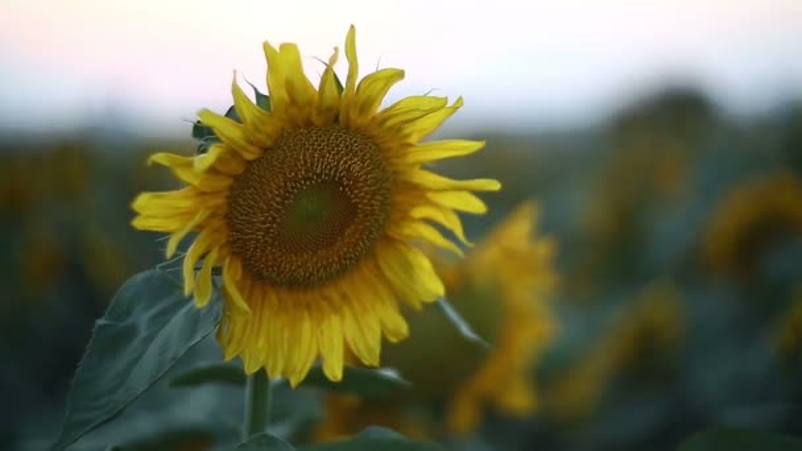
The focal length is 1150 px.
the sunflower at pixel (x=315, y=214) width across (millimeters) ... 201
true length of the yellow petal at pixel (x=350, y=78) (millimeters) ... 57
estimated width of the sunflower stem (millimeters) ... 14
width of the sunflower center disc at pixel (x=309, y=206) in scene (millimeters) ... 109
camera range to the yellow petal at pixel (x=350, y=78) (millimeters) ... 643
